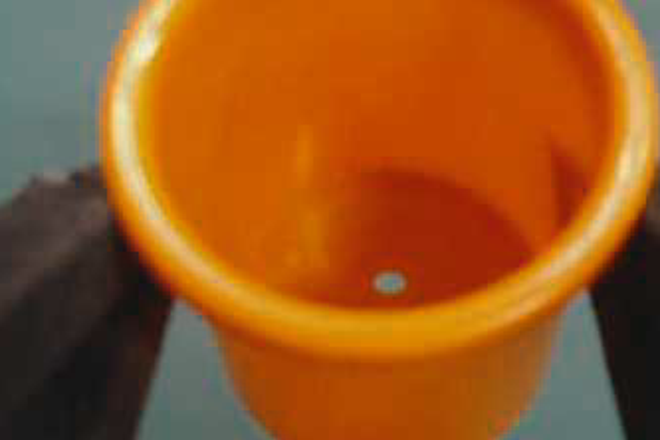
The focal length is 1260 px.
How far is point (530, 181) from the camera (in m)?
0.141
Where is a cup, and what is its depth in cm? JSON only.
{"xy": [381, 110], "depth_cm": 14.6}
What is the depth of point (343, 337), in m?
0.100
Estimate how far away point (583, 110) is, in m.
0.124
